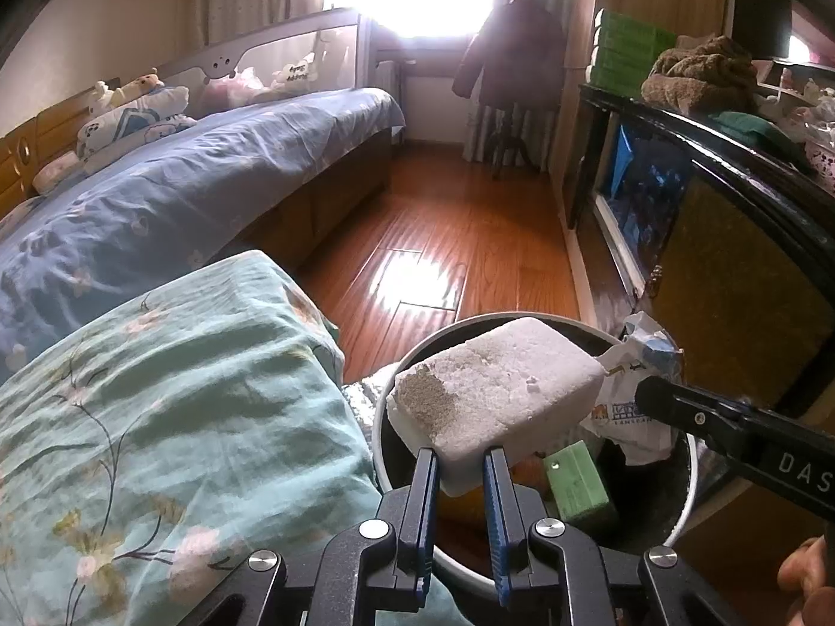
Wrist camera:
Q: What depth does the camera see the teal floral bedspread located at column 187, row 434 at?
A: Approx. 15.9 cm
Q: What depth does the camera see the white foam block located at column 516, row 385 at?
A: Approx. 13.5 cm
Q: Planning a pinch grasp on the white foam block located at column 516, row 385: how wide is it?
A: Approx. 5.2 cm
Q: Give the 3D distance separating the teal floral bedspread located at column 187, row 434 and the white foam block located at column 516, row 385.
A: Approx. 17.5 cm
